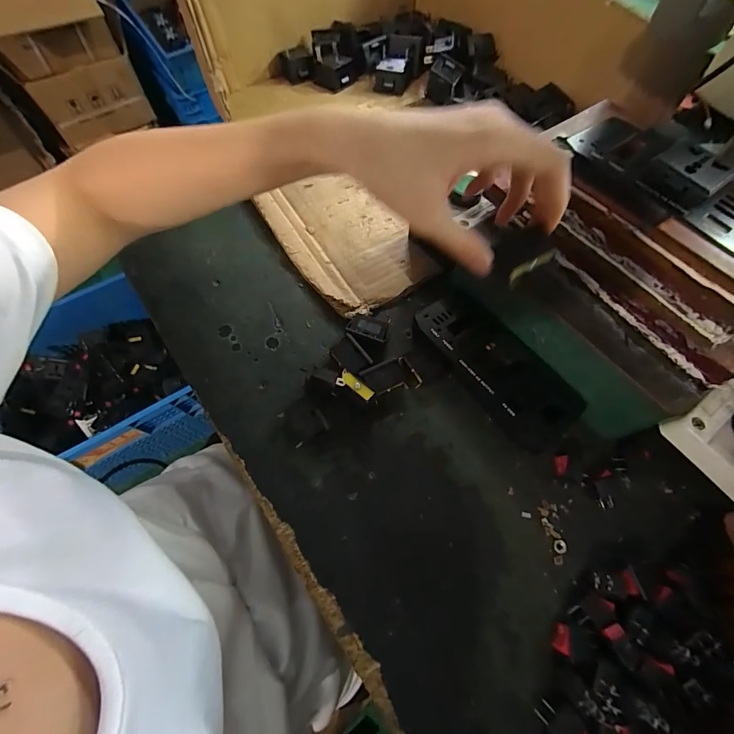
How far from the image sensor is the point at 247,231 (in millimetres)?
362

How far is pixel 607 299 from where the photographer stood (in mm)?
250

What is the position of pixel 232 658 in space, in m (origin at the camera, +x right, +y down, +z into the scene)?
(-0.107, 0.232, 0.281)

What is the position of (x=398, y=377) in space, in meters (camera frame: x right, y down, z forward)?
(0.026, 0.008, 0.292)

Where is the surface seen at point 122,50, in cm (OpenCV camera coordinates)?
(-75.4, -97.8, 108.7)

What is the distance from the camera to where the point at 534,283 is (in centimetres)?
27.2

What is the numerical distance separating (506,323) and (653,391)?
10.6 cm

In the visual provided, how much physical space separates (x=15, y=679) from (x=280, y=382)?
0.663 ft

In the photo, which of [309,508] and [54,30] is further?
[54,30]

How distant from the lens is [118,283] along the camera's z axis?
0.871 m

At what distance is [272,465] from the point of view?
267mm

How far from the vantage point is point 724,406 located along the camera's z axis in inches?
9.03

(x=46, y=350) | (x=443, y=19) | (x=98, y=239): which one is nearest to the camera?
(x=98, y=239)

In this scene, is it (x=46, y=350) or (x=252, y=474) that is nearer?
(x=252, y=474)

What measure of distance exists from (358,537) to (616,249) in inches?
10.43

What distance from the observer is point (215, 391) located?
0.284m

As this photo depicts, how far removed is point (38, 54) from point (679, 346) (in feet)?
5.122

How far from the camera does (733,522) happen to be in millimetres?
224

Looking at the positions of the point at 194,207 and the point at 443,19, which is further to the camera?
the point at 443,19

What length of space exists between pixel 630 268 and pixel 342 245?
0.241 metres

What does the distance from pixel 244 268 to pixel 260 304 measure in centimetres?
4.5

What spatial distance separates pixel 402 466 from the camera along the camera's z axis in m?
0.269

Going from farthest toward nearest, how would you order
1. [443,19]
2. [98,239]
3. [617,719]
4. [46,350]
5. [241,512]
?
[46,350] → [443,19] → [241,512] → [98,239] → [617,719]
